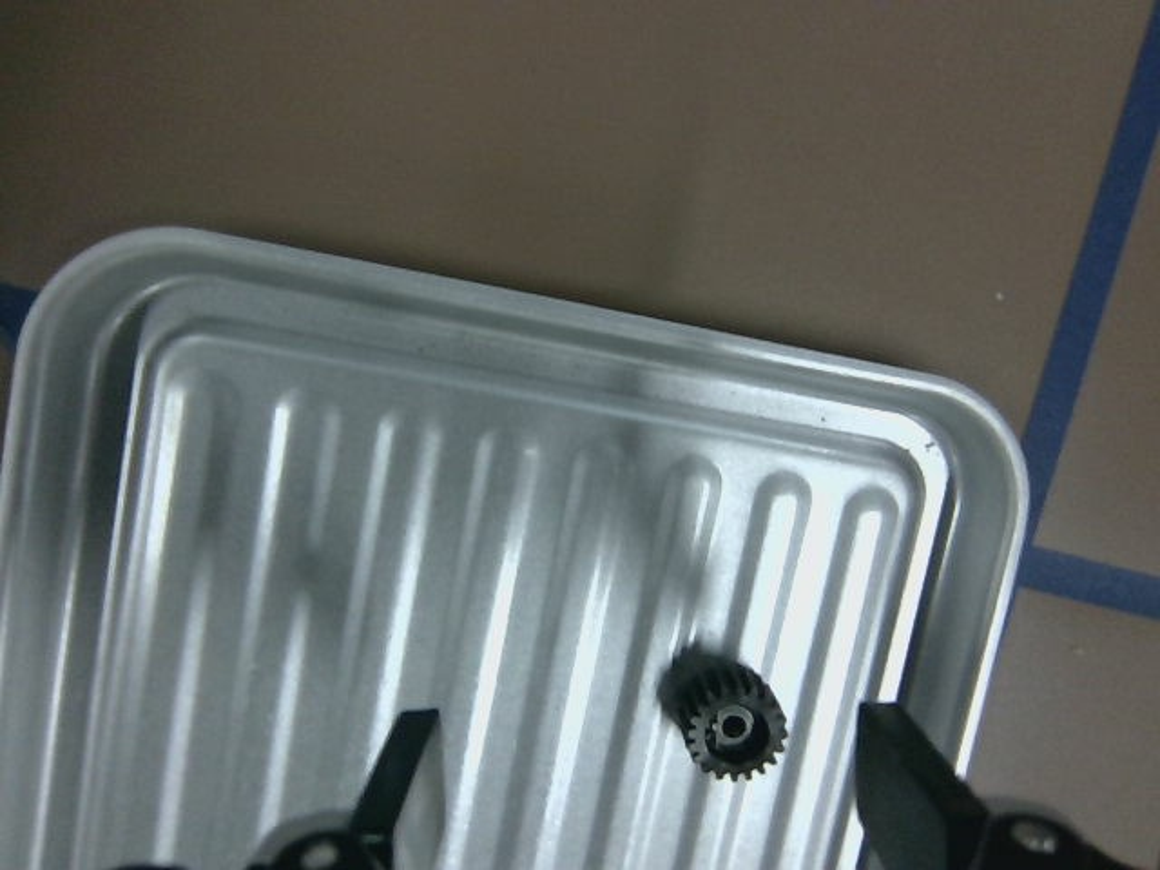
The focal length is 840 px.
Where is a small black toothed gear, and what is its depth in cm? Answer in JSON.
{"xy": [727, 715], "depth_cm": 17.9}
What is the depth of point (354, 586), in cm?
17.5
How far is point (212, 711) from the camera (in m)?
0.175
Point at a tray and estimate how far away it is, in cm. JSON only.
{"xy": [319, 497], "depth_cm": 17.2}
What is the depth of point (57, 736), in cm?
17.0
